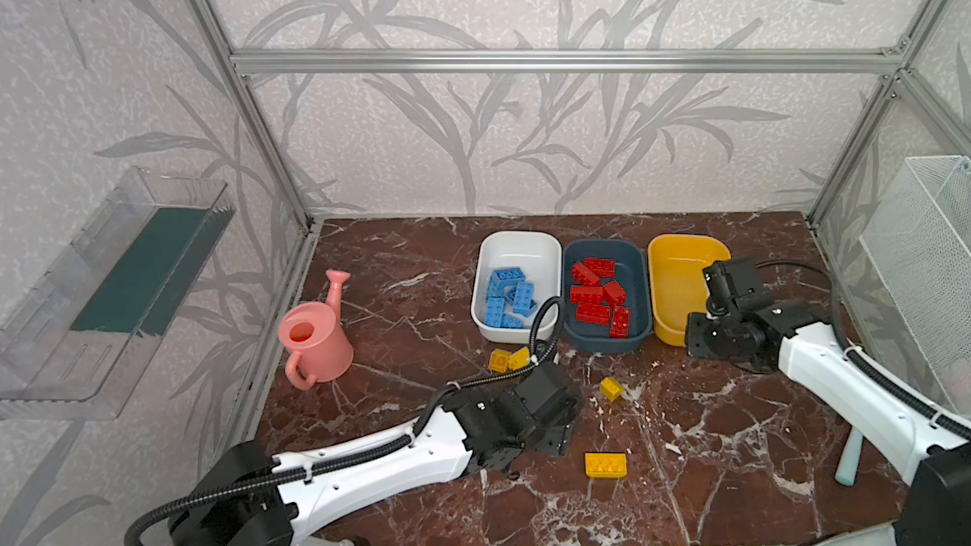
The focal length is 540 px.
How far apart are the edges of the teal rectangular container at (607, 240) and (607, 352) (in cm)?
22.9
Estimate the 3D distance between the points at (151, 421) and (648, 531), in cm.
76.0
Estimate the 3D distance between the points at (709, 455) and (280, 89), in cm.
101.1
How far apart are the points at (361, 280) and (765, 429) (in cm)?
82.0
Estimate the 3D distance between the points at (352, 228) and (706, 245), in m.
0.77
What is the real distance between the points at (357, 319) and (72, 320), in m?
0.46
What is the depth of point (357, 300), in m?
1.09
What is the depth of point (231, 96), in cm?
98.7
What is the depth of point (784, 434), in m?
0.91
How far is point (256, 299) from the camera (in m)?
1.08
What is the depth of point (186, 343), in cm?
87.7
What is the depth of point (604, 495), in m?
0.85
